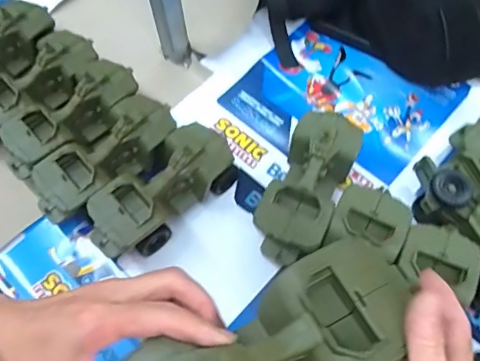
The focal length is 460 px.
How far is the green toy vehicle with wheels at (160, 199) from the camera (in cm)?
55.4
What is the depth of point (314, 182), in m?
0.52
